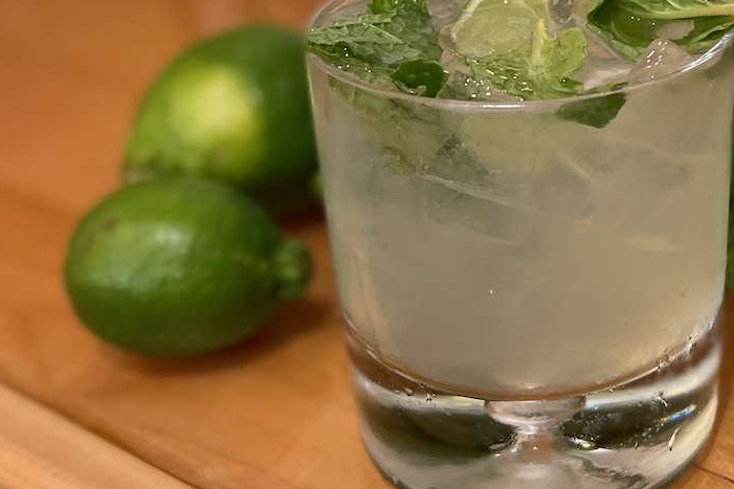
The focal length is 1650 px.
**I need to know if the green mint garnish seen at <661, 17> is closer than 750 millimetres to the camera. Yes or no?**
yes

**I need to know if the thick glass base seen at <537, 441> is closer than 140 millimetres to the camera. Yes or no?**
no

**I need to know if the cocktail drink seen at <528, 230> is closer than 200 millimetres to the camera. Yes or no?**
no

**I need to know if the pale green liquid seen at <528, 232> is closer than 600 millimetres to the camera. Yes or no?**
yes

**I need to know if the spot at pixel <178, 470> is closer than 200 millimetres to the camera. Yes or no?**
no

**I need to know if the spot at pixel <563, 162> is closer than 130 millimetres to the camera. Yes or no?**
no

